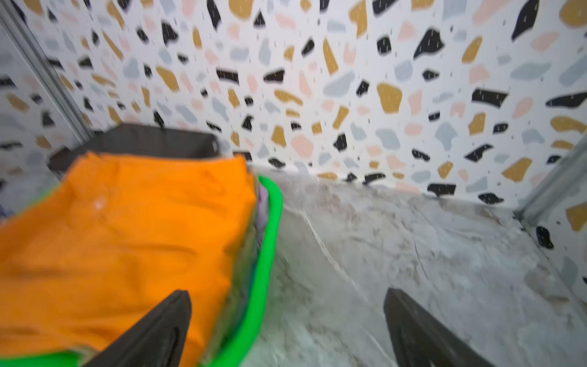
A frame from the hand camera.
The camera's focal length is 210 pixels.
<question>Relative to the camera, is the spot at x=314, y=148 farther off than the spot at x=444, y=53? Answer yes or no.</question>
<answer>yes</answer>
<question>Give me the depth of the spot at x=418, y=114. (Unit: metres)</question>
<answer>0.384</answer>
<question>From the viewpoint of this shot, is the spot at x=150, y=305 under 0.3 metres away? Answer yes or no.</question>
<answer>yes</answer>
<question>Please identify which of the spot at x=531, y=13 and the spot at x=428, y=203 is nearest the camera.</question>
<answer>spot at x=531, y=13</answer>
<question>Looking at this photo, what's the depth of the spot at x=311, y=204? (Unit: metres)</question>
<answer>0.451</answer>
